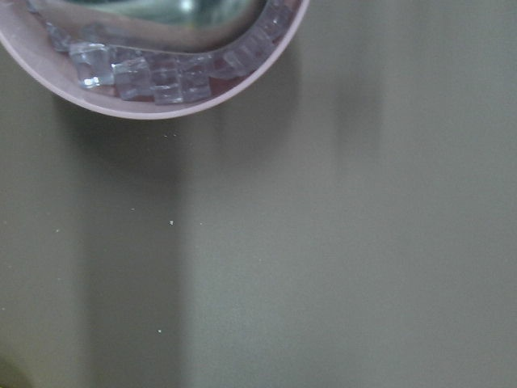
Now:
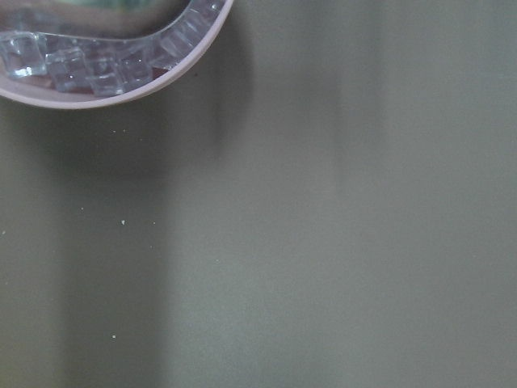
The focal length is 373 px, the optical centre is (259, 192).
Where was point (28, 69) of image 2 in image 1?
[96, 78]
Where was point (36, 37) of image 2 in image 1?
[107, 49]
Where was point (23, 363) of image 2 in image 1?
[73, 355]
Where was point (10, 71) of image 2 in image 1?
[81, 80]
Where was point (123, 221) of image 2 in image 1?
[171, 222]
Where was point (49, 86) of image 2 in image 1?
[113, 95]
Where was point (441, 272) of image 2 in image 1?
[473, 276]
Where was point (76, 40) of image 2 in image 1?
[140, 52]
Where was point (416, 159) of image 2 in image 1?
[452, 168]
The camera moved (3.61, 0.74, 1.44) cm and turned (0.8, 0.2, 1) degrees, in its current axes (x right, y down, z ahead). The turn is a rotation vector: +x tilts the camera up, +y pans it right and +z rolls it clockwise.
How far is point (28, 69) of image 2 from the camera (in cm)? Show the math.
Match in image 1: (96, 78)
Lens distortion: small
Without the rotation = (96, 78) rotated by (-0.8, -0.2, -1) degrees = (93, 86)
Parallax in x = 93 - 28 = 65 px
Pixels from centre = 93 - 259 = -166 px
Depth = (focal length * move right - pixels from centre * move ahead) / parallax = (373 * 3.61 - (-166) * 1.44) / 65 = (1346.53 - (-239.04)) / 65 = 1585.57 / 65 = 24.4 cm
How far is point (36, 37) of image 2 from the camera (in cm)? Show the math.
Match in image 1: (107, 49)
Lens distortion: small
Without the rotation = (107, 49) rotated by (-0.8, -0.2, -1) degrees = (104, 57)
Parallax in x = 104 - 36 = 68 px
Pixels from centre = 104 - 259 = -155 px
Depth = (focal length * move right - pixels from centre * move ahead) / parallax = (373 * 3.61 - (-155) * 1.44) / 68 = (1346.53 - (-223.2)) / 68 = 1569.73 / 68 = 23.1 cm
